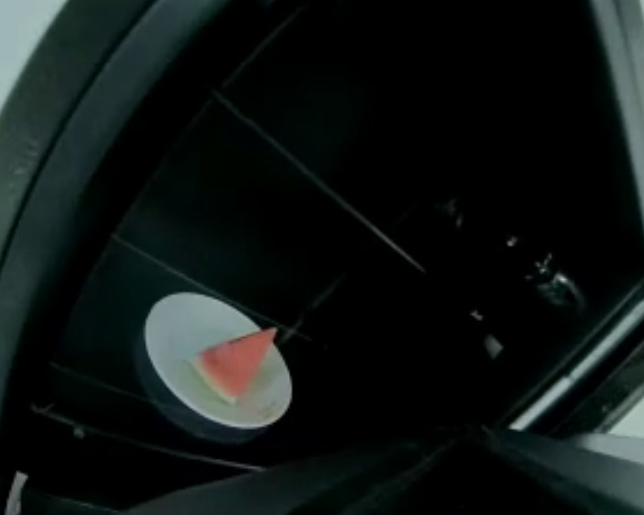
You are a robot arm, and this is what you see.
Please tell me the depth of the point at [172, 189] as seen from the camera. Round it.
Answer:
43 cm
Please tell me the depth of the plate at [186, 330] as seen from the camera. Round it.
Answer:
35 cm
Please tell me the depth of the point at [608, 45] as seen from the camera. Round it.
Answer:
11 cm
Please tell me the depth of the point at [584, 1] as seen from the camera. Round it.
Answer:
10 cm
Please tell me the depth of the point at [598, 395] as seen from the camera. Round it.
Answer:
23 cm
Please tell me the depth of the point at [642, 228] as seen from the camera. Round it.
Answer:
19 cm
